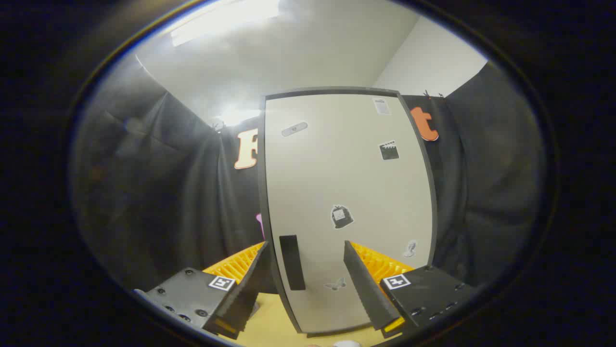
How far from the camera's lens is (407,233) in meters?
0.245

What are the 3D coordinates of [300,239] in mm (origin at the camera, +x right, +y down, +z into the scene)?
(-20, 115, 247)

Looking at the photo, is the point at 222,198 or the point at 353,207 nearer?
the point at 353,207

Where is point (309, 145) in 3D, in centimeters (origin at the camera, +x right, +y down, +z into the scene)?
(-0.4, -7.1, 27.7)

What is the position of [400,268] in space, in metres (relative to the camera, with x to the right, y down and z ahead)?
(0.062, 0.071, 0.080)

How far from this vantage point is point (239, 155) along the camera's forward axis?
83.3 cm

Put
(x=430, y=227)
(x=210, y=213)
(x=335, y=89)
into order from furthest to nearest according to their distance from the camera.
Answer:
(x=210, y=213), (x=335, y=89), (x=430, y=227)

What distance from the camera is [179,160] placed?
598mm

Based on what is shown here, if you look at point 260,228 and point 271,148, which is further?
point 260,228

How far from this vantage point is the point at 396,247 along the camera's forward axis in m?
0.241

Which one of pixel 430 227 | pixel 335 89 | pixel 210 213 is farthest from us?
pixel 210 213

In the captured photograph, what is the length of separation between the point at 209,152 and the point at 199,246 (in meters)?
0.655

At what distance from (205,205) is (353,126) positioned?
88.8cm

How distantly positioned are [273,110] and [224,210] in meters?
0.778

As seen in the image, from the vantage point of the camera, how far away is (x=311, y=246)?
245 millimetres

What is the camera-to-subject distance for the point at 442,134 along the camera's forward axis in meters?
0.632

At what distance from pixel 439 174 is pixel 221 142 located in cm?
132.2

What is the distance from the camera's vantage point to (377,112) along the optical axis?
29.0cm

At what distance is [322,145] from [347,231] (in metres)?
0.178

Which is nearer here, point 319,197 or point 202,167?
point 319,197

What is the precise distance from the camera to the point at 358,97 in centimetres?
29.6

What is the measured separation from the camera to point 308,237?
248 millimetres

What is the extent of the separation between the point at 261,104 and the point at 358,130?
214 millimetres
